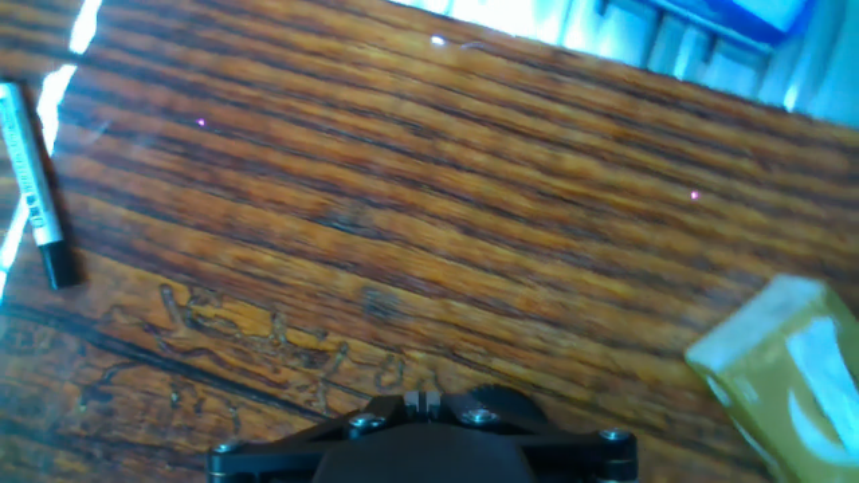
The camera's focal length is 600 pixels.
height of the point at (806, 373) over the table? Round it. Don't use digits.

Six centimetres

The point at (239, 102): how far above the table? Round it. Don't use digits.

Zero centimetres

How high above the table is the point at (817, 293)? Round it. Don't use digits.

Six centimetres

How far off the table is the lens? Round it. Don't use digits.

Forty-two centimetres

